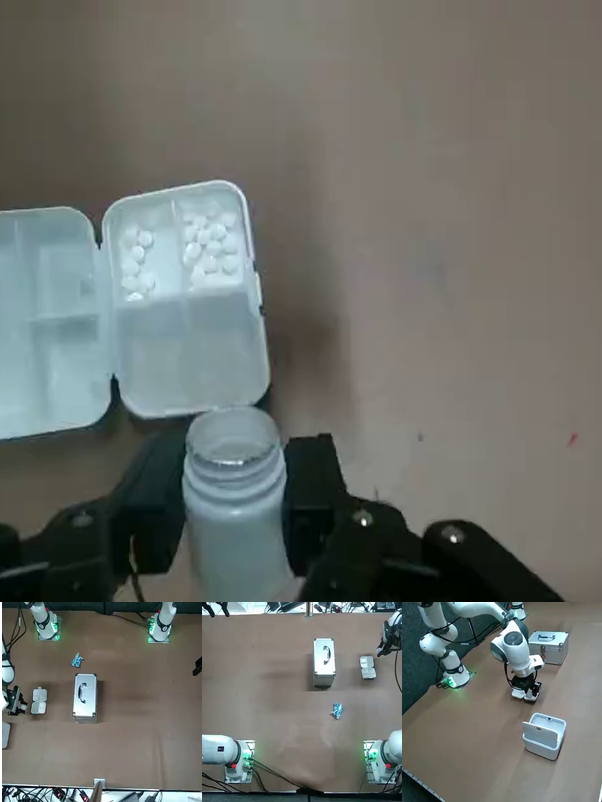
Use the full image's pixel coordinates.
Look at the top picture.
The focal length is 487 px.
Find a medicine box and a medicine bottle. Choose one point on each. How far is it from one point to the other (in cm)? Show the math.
Medicine box: pixel (184, 301), depth ≈ 23.6 cm
Medicine bottle: pixel (230, 465), depth ≈ 11.4 cm
Offset across the image ≈ 5.1 cm
Depth offset = 23.6 - 11.4 = 12.2 cm
Distance = √(offset across the image² + depth offset²) = √(5.1² + 12.2²) = 13.2 cm
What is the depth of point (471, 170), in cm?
25.4
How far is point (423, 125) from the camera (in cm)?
25.5
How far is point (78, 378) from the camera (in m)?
0.239
